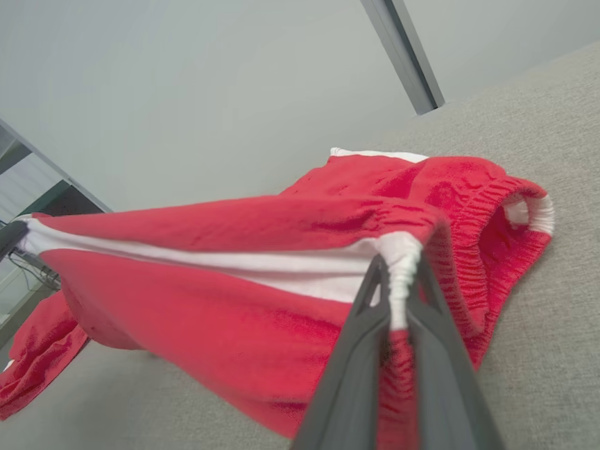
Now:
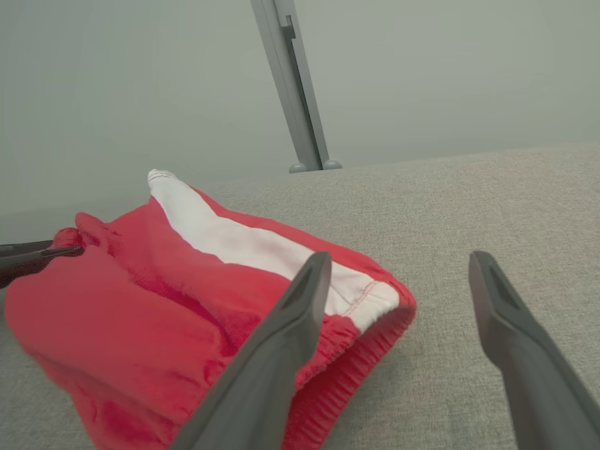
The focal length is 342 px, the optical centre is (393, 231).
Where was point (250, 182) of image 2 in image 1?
[390, 129]
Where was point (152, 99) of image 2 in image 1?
[284, 92]
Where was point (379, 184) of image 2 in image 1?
[518, 91]
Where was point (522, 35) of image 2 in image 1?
out of view
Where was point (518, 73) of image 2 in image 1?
out of view
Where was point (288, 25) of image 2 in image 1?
out of view
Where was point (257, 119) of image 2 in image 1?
[372, 82]
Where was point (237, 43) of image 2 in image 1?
[340, 13]
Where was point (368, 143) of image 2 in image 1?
[482, 72]
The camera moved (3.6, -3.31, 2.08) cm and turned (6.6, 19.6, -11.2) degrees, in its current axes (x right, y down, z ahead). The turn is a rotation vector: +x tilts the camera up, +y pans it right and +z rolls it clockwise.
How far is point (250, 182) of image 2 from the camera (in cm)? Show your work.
Match in image 1: (390, 129)
Lens distortion: small
Without the rotation = (390, 129) rotated by (-6.6, -19.6, 11.2) degrees = (288, 156)
Shift in x = 288 - 250 = 38 px
Pixels from centre = 288 - 393 = -105 px
Depth = (focal length * move right - pixels from centre * move ahead) / shift = (342 * 3.6 - (-105) * 2.08) / 38 = (1231.2 - (-218.4)) / 38 = 1449.6 / 38 = 38.1 cm
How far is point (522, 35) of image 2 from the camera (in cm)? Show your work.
Match in image 1: out of view, so can't triangulate
Depth ~ 58.5 cm
